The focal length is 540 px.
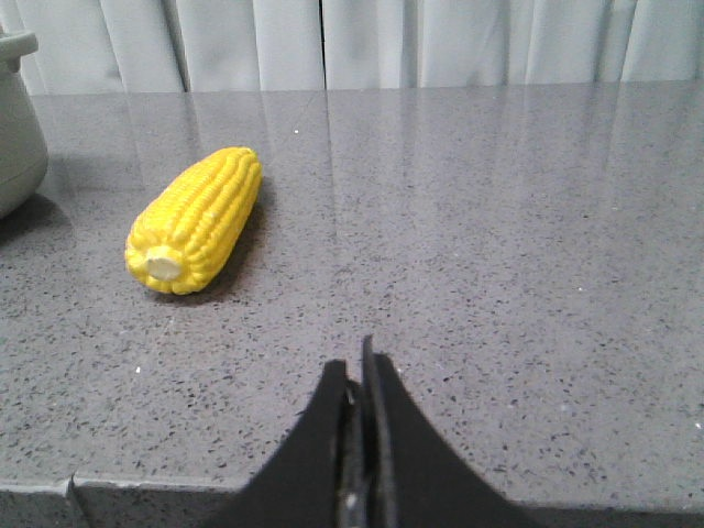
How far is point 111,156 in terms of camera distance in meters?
0.520

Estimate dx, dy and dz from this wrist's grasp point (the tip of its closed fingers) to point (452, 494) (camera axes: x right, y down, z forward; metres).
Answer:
(0.010, -0.002, -0.049)

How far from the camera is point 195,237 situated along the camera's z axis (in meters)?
0.275

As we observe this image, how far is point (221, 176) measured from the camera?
1.089 ft

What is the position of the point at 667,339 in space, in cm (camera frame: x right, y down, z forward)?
(14.4, 4.0, 24.7)

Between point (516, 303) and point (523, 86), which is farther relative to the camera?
point (523, 86)

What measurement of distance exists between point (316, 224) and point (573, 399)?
20.5 centimetres

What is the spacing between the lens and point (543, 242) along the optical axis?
0.334m

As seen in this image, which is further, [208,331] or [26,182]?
[26,182]

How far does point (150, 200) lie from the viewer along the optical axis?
0.420 m

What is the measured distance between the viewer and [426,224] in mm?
363

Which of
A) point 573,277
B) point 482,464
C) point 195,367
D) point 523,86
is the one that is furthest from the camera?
point 523,86

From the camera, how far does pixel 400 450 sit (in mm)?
78

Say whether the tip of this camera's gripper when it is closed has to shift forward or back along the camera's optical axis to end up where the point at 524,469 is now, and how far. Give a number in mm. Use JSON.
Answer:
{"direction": "forward", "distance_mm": 73}

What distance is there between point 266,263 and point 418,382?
0.133 meters

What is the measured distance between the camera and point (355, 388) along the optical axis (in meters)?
0.099

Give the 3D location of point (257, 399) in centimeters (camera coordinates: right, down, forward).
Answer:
(-3.7, 6.1, 22.4)

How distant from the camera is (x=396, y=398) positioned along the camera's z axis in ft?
0.307

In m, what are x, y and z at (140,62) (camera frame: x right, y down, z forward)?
(-0.288, -0.262, 0.755)

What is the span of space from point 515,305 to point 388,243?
94 mm

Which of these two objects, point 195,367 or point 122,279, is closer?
point 195,367

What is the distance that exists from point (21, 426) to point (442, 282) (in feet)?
0.674

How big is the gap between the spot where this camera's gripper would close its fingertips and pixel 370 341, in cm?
13.0

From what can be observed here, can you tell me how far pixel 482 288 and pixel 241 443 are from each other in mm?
151

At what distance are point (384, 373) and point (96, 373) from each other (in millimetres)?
186

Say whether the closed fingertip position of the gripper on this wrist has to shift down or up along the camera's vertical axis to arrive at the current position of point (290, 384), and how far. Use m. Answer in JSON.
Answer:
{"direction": "down", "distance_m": 0.025}

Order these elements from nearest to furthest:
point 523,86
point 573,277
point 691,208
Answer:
point 573,277, point 691,208, point 523,86
